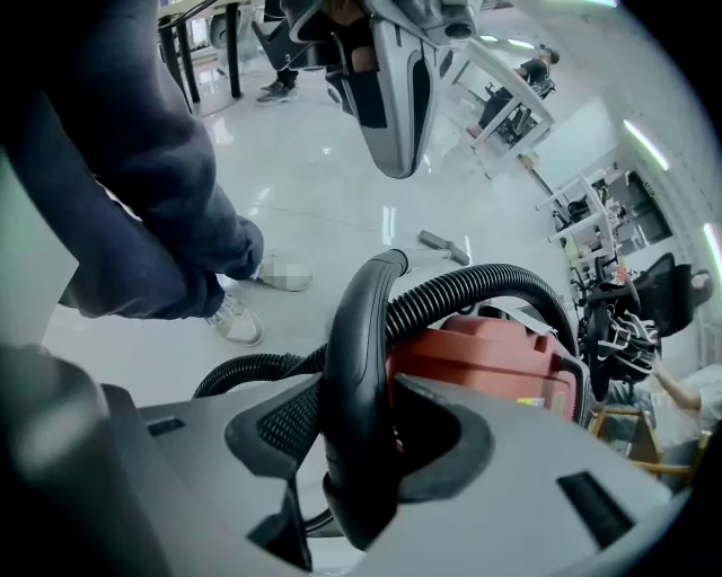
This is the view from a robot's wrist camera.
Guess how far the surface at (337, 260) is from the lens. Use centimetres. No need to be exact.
55 cm

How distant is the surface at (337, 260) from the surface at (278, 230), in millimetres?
232 mm

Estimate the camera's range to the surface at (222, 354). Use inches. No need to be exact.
15 in

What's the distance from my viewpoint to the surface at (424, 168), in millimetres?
867 mm

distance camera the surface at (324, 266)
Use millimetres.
534 mm

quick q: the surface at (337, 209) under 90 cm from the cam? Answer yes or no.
Yes

